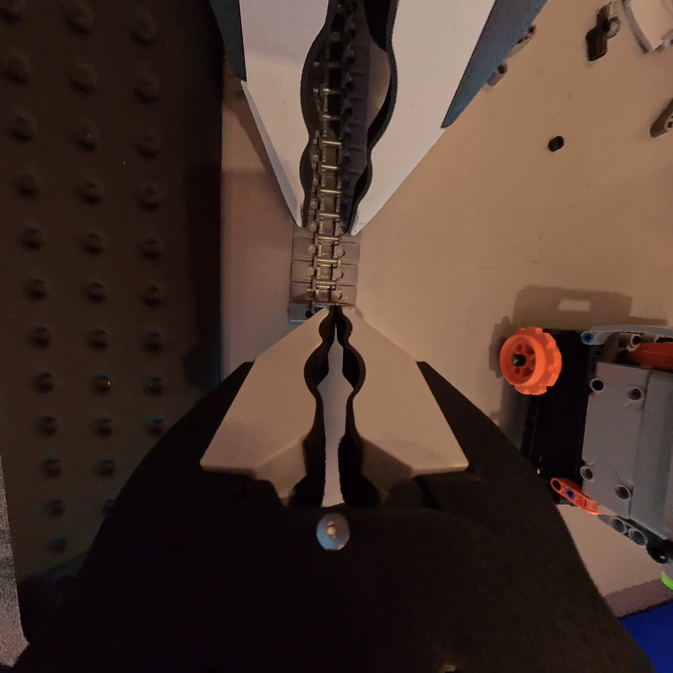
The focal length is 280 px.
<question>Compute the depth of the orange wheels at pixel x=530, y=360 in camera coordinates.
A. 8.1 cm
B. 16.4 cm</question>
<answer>B</answer>
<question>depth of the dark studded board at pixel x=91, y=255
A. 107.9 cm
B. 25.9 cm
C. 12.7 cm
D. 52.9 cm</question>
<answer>C</answer>
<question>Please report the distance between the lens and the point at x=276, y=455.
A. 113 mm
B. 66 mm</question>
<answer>B</answer>
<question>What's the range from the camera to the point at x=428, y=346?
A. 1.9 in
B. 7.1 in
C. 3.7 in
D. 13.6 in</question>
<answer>B</answer>
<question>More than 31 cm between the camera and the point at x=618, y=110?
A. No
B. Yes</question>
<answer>A</answer>
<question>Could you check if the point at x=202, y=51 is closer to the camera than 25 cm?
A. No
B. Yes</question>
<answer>B</answer>
